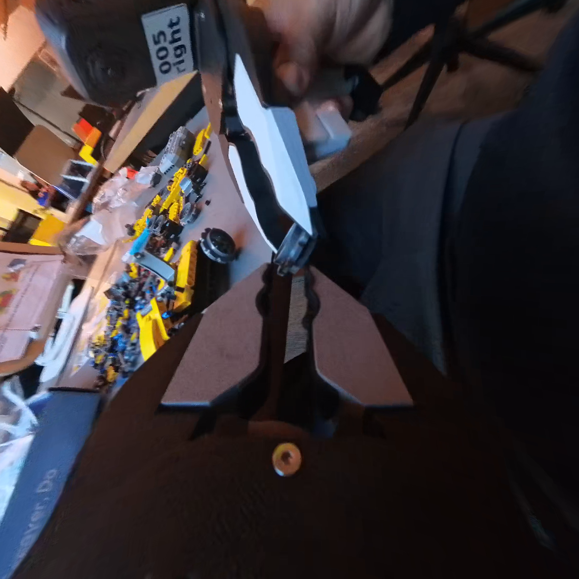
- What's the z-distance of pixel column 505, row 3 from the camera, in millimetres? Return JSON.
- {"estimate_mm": 789}
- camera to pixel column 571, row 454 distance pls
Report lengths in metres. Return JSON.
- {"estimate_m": 0.098}
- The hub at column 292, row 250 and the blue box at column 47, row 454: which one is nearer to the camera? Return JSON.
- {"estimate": "hub"}
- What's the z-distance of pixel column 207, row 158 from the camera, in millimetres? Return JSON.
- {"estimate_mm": 426}
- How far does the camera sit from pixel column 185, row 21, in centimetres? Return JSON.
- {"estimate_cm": 14.9}
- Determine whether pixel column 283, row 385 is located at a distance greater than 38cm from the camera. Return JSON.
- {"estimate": false}
